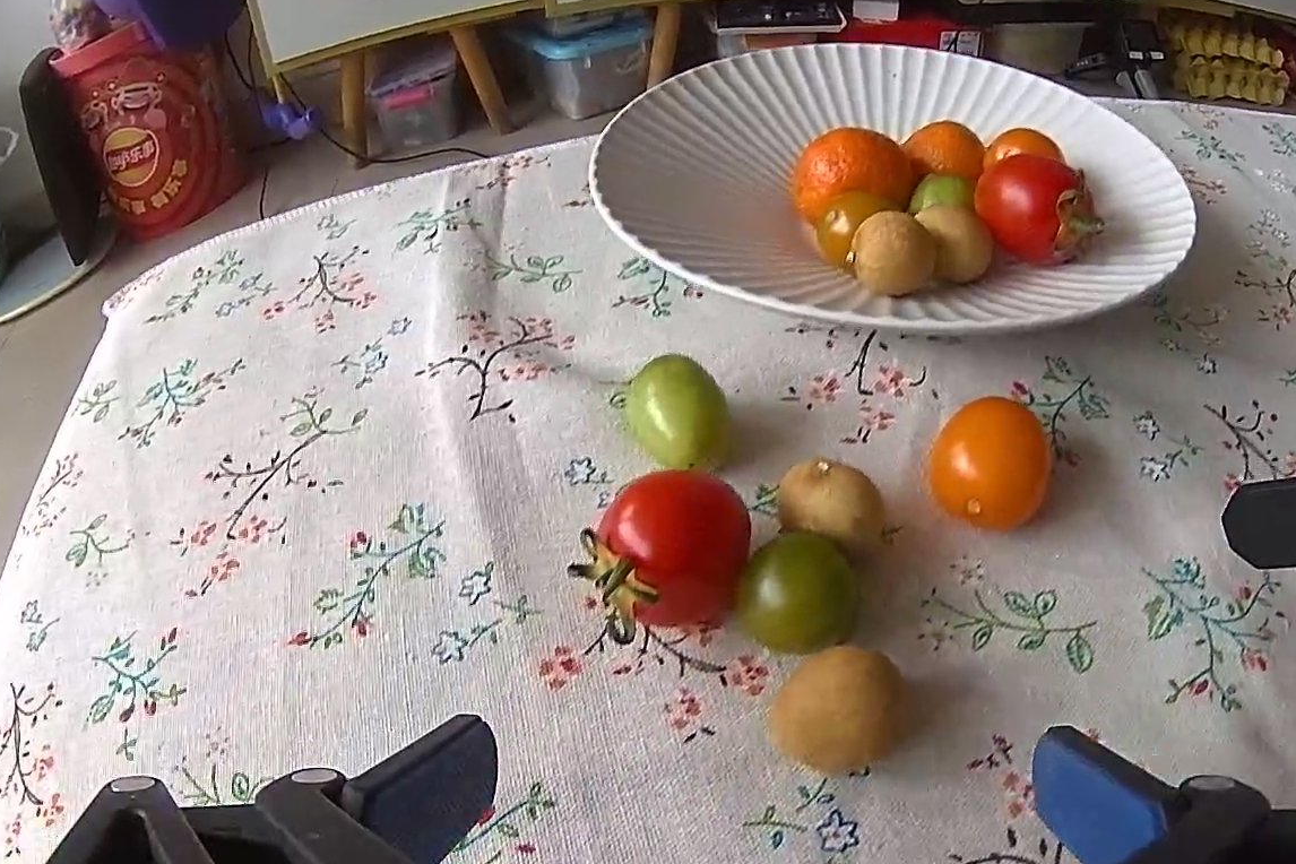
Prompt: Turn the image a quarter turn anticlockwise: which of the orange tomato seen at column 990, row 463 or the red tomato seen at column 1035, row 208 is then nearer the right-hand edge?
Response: The orange tomato

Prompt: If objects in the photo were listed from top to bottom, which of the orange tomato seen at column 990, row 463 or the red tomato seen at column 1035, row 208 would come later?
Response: The orange tomato

